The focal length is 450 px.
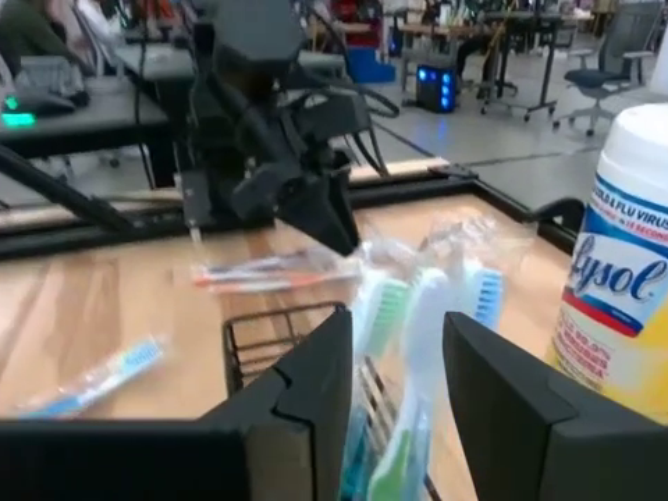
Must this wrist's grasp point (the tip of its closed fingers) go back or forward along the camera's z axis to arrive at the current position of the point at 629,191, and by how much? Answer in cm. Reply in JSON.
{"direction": "forward", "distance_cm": 11.4}

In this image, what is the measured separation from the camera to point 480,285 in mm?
148

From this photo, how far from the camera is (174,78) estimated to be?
886 millimetres

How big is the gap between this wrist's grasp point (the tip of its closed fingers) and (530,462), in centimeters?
5.0

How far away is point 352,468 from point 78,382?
0.910 feet

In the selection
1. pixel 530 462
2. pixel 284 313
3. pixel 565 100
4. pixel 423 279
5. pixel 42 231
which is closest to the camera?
pixel 530 462

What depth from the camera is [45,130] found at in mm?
843

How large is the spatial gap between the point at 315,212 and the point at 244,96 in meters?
0.114

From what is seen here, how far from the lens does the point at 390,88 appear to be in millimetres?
5485

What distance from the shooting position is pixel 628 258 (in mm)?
230

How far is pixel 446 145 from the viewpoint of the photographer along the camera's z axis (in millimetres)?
3873

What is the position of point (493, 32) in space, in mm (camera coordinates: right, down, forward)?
(1645, -2245, 4572)

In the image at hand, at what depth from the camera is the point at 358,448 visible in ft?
0.525

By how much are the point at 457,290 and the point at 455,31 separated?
207.13 inches

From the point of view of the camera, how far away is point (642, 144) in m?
0.216

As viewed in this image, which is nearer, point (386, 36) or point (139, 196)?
point (139, 196)

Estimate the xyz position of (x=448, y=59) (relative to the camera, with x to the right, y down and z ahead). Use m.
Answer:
(1.209, -2.009, 4.690)

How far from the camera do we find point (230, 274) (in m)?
0.507

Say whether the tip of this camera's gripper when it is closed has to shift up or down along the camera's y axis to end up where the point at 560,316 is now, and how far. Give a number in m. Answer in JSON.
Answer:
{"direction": "down", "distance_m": 0.026}

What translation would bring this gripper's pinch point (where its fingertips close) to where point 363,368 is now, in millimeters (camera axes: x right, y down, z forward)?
(-5, 22, 50)

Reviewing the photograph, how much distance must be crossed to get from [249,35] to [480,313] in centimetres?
27.3

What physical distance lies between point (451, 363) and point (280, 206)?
309mm

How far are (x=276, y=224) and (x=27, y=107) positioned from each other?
0.626 metres

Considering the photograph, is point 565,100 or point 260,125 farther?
point 565,100

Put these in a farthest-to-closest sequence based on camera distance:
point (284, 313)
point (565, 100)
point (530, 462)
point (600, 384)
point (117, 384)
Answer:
point (565, 100), point (284, 313), point (117, 384), point (600, 384), point (530, 462)

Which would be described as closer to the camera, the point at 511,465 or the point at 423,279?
the point at 511,465

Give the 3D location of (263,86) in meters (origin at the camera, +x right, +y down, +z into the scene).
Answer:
(-0.056, -0.131, 0.366)
